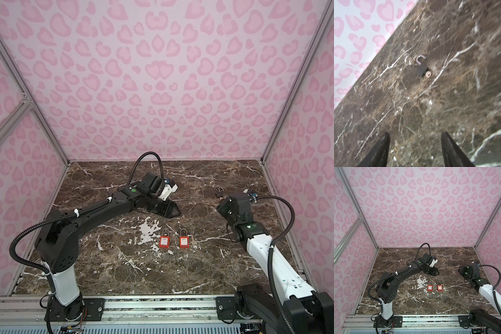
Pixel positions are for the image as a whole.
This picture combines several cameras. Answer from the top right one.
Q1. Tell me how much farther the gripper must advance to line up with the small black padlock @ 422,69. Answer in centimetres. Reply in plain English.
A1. In the pointing direction, the distance still to close between the jaws and the small black padlock @ 422,69 is 20.2 centimetres.

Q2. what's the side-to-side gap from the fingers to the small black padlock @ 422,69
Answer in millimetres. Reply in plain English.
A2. The horizontal offset in the image from the tool tip to the small black padlock @ 422,69 is 25 millimetres right.

